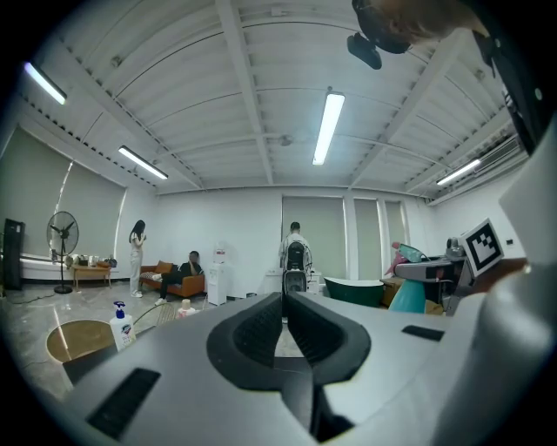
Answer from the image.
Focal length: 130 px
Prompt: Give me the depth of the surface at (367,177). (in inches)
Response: 103.2

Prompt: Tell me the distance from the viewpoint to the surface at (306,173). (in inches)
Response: 108.5

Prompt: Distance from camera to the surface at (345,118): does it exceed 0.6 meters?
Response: yes

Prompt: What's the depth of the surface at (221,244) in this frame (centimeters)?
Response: 261.7

